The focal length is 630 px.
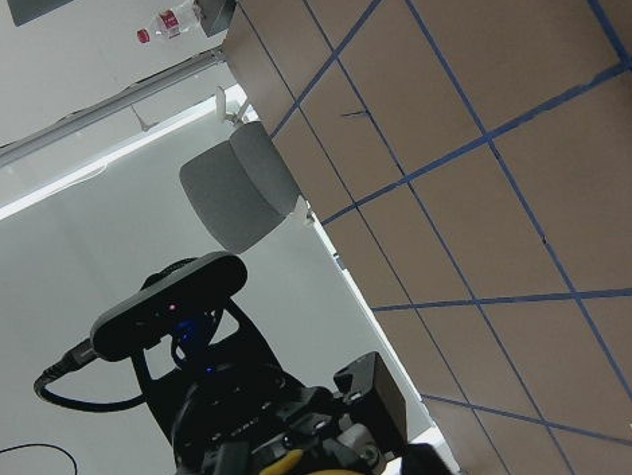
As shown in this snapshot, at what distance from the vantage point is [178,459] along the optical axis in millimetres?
291

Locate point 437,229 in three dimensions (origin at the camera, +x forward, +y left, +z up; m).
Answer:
(1.066, -0.204, 0.013)

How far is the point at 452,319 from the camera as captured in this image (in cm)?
118.8

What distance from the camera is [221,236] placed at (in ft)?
7.838

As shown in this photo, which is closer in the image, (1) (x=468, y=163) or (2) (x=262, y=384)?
(2) (x=262, y=384)

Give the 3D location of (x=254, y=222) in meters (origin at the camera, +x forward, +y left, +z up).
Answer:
(2.410, 0.237, 0.057)

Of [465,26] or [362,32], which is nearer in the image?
[465,26]

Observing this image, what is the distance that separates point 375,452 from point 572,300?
2.330ft

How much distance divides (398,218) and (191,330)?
2.849 ft

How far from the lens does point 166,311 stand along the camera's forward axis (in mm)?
319

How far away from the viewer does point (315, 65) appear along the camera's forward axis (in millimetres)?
1126

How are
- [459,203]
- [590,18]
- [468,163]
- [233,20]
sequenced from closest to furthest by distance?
[590,18]
[468,163]
[459,203]
[233,20]

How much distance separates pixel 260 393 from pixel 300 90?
1002 millimetres

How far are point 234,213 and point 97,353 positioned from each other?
210.8 centimetres

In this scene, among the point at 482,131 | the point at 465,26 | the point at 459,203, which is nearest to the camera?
the point at 465,26

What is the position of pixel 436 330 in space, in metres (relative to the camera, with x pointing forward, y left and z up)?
(1.272, -0.242, -0.187)

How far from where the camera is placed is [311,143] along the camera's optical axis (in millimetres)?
1319

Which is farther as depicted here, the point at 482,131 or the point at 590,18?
the point at 482,131

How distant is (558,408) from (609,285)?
33.3cm

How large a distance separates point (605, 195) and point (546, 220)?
109 mm

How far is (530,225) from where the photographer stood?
0.853 m

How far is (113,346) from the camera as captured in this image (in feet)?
1.003

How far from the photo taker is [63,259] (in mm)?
2602
